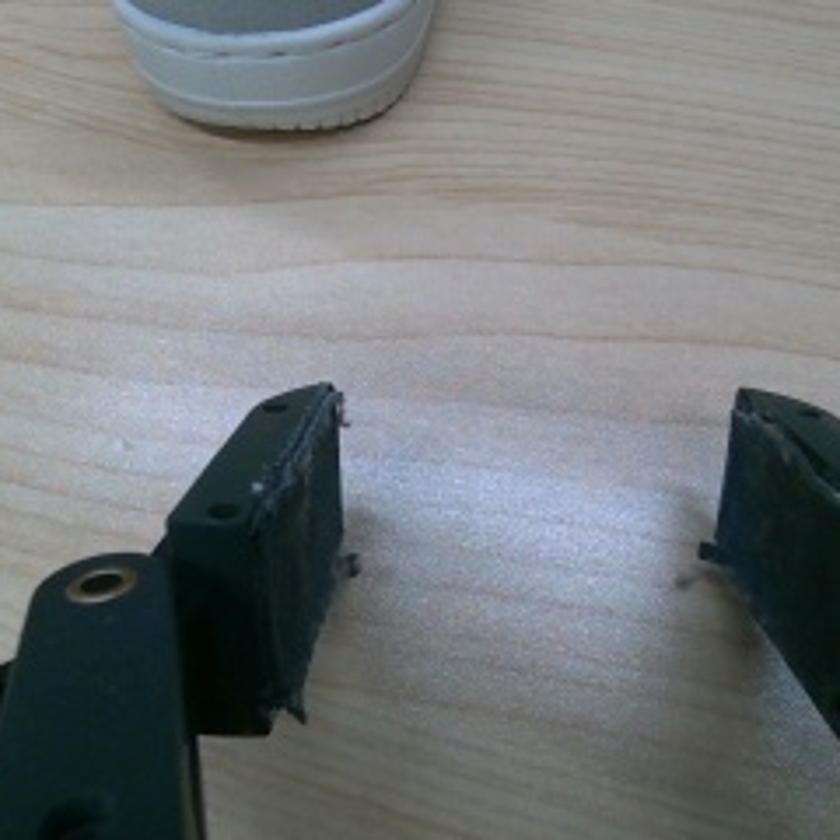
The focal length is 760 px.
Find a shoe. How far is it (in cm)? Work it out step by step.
Position in the image: (285, 64)
Edges: (138, 64), (418, 64)
Span in the image = 418 - 138 = 280 px
True span: about 5.1 cm
Distance = focal length * true span / span in the image = 760 * 5.1 / 280 = 13.8 cm
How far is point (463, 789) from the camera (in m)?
0.093
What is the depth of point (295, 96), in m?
0.135
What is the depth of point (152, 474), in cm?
11.3
